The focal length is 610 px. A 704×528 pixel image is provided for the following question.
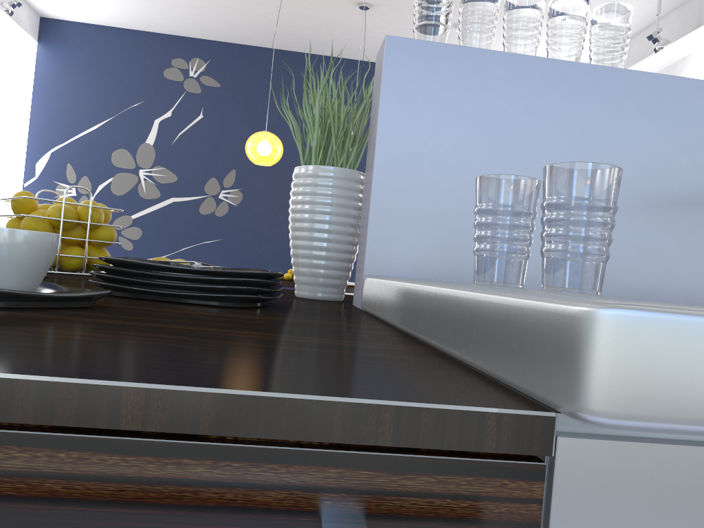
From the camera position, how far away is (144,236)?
23.4ft

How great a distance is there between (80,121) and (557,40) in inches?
277

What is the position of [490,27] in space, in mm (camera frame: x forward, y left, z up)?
(1033, -235, 401)

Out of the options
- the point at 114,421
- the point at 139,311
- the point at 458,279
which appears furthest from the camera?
the point at 458,279

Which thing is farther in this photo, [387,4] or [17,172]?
[17,172]

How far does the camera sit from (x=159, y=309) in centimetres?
62

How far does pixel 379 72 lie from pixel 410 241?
0.95ft

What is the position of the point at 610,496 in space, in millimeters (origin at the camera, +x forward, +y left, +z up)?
(287, -122, -109)

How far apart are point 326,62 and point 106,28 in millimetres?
2578

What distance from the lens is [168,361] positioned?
0.32m

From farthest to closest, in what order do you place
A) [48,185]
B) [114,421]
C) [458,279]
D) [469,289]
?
[48,185]
[458,279]
[469,289]
[114,421]

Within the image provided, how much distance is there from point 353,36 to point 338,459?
6934mm

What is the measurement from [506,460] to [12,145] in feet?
27.0

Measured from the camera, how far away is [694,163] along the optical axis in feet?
3.45

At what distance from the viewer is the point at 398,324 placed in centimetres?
67

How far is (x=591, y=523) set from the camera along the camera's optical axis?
0.29m

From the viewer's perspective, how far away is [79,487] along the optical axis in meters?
0.26

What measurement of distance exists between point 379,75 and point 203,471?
2.81 ft

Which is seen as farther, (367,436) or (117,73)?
(117,73)

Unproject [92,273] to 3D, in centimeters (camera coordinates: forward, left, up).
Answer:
(73, 31, -1)

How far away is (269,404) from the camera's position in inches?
10.5

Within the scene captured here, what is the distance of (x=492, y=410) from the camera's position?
0.28 m

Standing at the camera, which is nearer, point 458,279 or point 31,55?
point 458,279
